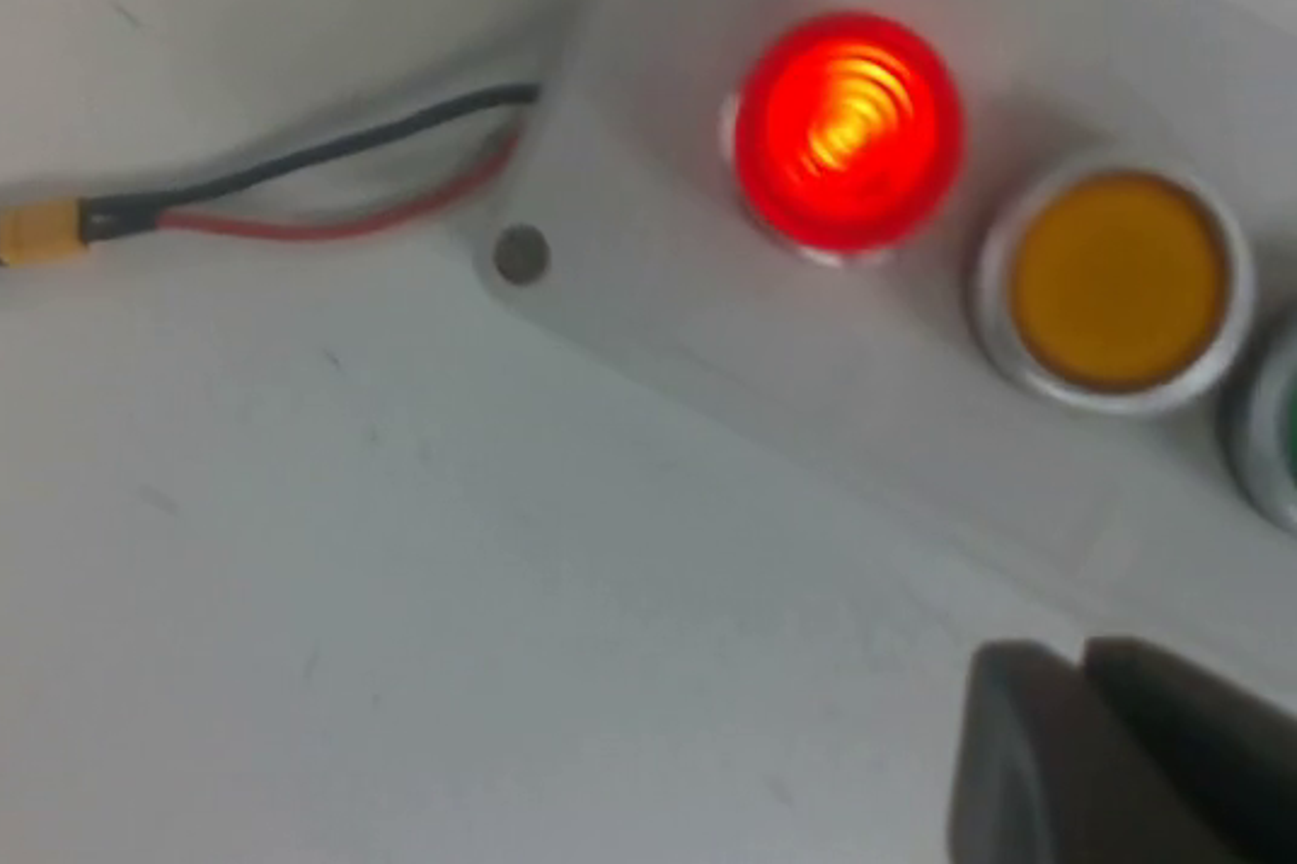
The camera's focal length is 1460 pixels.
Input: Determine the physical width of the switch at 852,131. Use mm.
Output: I'd put it at 28 mm.
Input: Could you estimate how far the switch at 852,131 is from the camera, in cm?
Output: Looks like 17.9 cm.
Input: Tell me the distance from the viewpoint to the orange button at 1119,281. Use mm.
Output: Roughly 184 mm.
